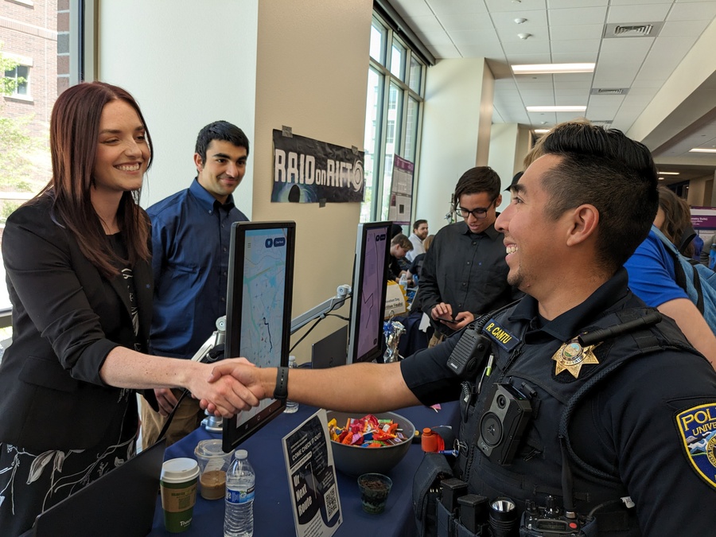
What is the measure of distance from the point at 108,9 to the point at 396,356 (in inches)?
97.7

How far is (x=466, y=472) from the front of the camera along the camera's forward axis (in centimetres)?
110

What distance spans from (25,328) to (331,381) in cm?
75

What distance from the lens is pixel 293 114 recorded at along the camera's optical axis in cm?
331

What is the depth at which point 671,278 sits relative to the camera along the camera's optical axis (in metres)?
1.82

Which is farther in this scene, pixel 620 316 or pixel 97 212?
pixel 97 212

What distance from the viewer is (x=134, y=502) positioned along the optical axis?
39.7 inches

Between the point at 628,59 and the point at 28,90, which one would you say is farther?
the point at 628,59

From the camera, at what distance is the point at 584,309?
3.48 feet

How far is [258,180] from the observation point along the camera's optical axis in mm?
3057

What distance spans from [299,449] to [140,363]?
429 millimetres

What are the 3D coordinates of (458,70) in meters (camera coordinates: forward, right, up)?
(7.81, 1.45, 2.86)

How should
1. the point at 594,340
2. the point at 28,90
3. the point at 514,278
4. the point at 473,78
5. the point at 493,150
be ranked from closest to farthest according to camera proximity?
the point at 594,340 → the point at 514,278 → the point at 28,90 → the point at 473,78 → the point at 493,150

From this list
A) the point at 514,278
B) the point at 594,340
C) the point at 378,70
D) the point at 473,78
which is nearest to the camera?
the point at 594,340

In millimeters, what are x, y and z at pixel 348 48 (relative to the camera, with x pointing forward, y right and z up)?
(3914, -66, 1593)

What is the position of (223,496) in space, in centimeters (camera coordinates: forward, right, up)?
(125, -31, -53)

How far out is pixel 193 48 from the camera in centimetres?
297

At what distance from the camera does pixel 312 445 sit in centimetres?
117

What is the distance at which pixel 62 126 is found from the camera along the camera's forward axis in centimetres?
137

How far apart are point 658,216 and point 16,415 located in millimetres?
2397

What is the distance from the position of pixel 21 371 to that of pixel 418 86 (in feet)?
24.6

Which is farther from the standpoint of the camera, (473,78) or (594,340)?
(473,78)

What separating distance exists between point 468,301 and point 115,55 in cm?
239
